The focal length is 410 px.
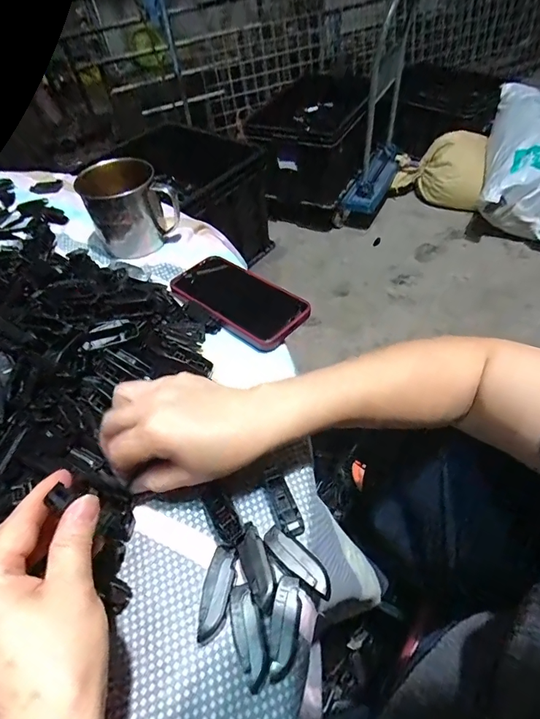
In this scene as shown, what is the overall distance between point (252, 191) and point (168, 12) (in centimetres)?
185.8

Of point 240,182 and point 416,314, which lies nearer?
point 240,182

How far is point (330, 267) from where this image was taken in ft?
5.465

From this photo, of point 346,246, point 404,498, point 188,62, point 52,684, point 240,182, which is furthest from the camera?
point 188,62

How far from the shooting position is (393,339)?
5.048ft

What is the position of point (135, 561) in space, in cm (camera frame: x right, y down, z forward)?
(-9.7, 14.5, 29.3)

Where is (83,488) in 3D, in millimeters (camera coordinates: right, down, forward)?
(-135, 93, 294)

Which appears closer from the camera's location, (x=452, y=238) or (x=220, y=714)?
(x=220, y=714)

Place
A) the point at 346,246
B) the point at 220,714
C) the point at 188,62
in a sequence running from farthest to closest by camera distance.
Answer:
1. the point at 188,62
2. the point at 346,246
3. the point at 220,714

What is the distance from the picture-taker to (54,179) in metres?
0.687

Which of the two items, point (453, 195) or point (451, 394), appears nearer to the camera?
point (451, 394)

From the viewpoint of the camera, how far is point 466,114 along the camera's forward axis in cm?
212.9

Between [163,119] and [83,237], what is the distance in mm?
2206

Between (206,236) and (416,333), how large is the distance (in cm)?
118.7

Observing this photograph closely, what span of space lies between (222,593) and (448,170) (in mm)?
2103

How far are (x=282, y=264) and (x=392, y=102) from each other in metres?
1.212

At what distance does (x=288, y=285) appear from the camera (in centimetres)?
164.7

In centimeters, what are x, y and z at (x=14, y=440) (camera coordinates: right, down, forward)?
(-17.9, 5.7, 28.5)

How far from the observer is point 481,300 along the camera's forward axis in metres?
1.543

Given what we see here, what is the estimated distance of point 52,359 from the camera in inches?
13.26

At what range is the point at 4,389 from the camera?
30.5cm

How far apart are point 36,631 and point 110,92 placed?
2731 mm

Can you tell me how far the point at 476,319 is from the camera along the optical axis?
1.543 meters
